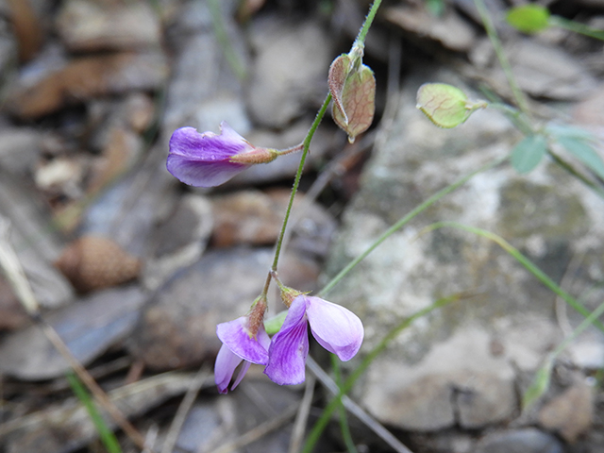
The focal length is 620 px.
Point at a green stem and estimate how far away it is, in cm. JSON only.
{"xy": [296, 187], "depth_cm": 5.8}
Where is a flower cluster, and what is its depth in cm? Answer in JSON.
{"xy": [286, 342], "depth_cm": 5.7}
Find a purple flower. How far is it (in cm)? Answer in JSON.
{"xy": [211, 156], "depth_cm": 6.1}
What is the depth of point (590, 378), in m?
0.090
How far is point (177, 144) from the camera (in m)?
0.060
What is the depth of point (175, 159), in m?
0.061
